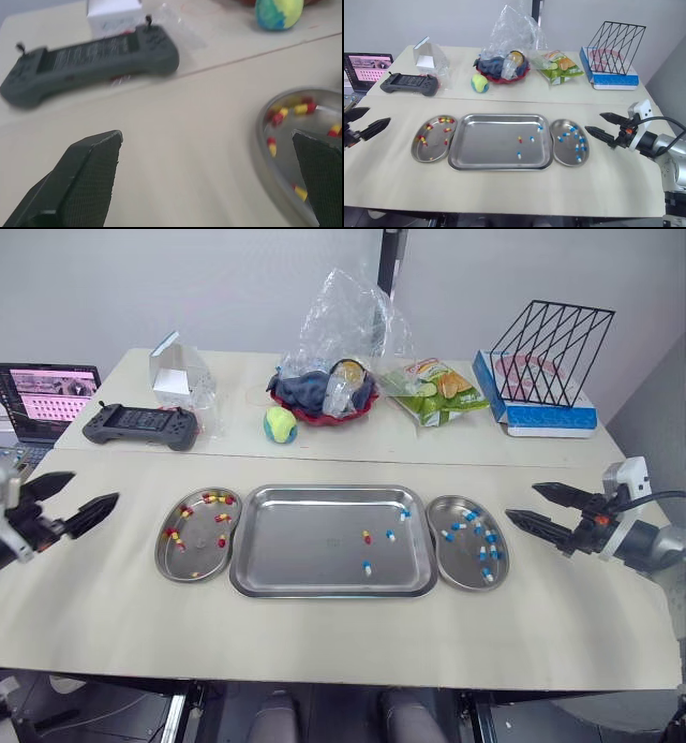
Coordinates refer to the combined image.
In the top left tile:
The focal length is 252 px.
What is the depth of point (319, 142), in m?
0.08
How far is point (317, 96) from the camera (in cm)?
25.3
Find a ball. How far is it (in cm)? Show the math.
Location: (278, 5)
Endpoints: (255, 5), (303, 5)
Size in pixels = 303 − 255 = 48 px
Actual size ≈ 6.7 cm
Distance from the camera = focal length × actual size ÷ size in pixels = 252 × 6.7 ÷ 48 = 35.2 cm
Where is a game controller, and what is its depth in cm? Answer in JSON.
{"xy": [89, 65], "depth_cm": 30.1}
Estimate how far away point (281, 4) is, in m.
0.35
